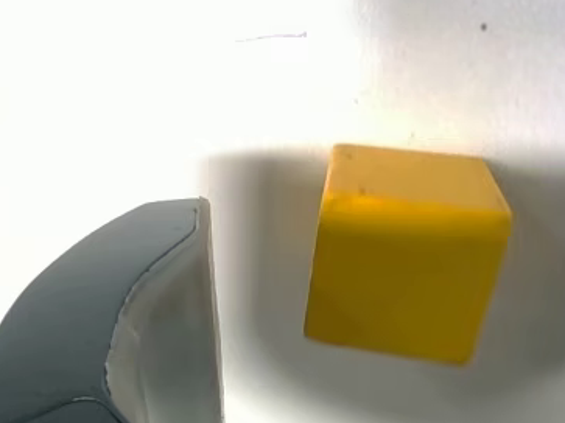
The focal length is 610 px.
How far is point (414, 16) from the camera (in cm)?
15.0
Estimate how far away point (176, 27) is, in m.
0.165
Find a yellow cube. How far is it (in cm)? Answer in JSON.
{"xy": [407, 254], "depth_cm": 13.6}
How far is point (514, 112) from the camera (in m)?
0.154
